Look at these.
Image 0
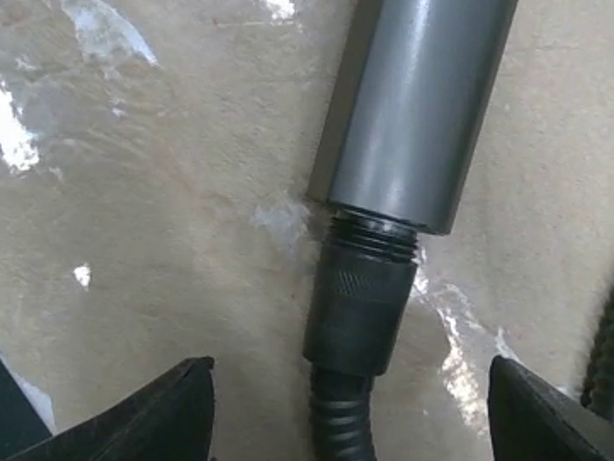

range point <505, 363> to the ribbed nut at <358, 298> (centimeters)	3
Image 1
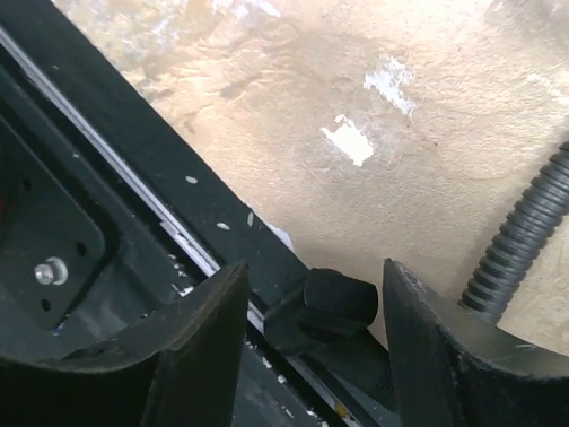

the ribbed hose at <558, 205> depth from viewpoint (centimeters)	12
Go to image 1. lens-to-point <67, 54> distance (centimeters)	21
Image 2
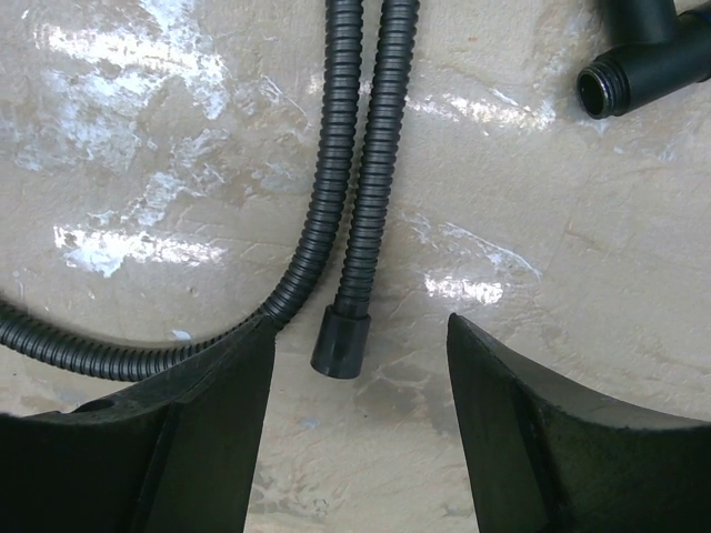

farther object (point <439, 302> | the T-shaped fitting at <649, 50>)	point <439, 302>
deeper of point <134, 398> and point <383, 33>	point <383, 33>
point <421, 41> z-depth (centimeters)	16
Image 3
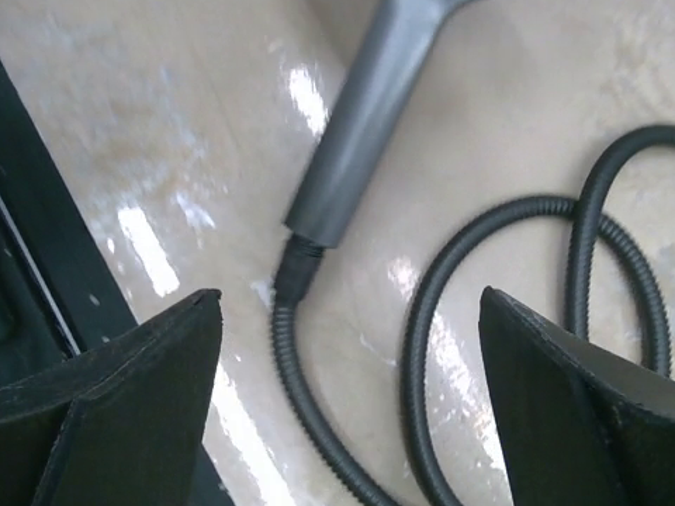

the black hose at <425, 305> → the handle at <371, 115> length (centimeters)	11
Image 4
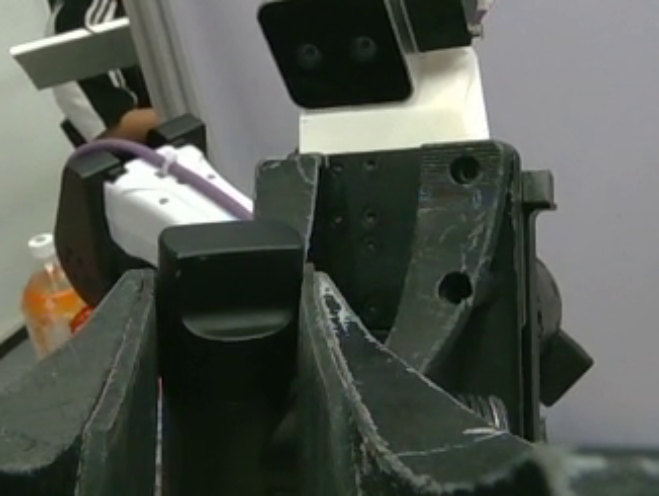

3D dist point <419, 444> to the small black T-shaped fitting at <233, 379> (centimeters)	6
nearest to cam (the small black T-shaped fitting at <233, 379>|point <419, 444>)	point <419, 444>
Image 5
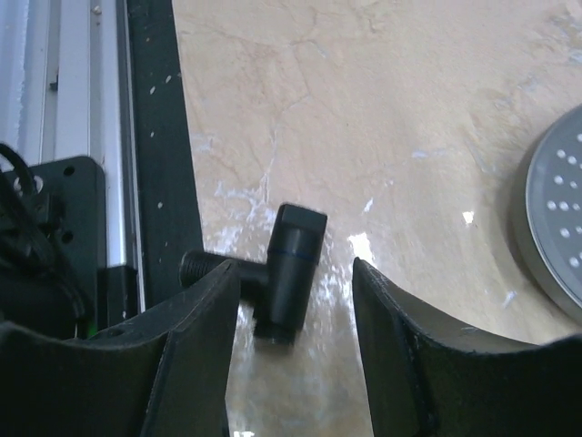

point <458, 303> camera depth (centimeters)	17
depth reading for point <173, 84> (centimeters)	23
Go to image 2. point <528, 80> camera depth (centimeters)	17
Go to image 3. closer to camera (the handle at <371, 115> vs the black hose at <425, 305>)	handle
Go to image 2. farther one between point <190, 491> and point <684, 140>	point <684, 140>
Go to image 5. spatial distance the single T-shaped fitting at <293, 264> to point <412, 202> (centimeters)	8
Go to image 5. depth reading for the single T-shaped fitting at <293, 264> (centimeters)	16
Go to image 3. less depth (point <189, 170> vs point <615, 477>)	point <615, 477>
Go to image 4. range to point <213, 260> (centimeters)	13
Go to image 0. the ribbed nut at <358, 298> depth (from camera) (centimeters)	14
